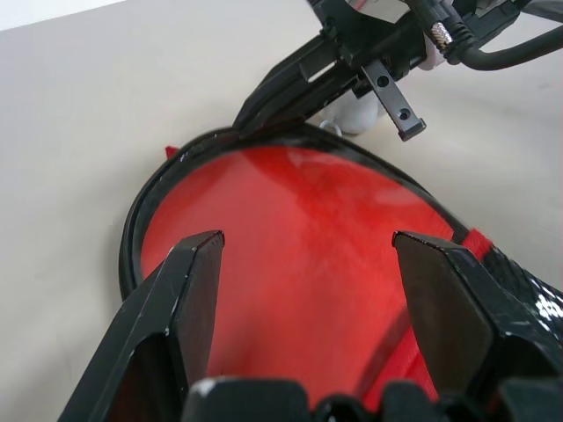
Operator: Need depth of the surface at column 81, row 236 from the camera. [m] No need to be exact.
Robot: 0.18m
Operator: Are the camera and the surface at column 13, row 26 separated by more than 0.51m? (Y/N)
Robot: N
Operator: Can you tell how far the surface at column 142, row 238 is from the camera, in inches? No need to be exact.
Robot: 7in
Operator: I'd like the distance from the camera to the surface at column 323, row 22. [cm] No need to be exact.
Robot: 17cm
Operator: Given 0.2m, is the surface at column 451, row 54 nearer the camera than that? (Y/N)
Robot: Y
